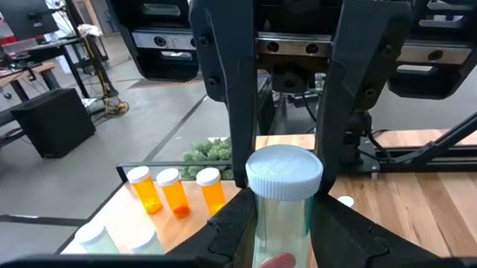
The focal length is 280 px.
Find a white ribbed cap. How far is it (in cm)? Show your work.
Position in the image: (285, 168)
Edges: (247, 172), (322, 172)
Span in pixels = 322 - 247 = 75 px
Real span ≈ 2.7 cm
Depth = focal length × real span / span in pixels = 280 × 2.7 / 75 = 10.1 cm
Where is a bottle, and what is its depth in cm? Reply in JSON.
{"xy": [168, 177], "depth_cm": 32.1}
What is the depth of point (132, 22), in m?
0.133
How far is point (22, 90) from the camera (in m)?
3.121
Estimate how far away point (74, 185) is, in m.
2.310
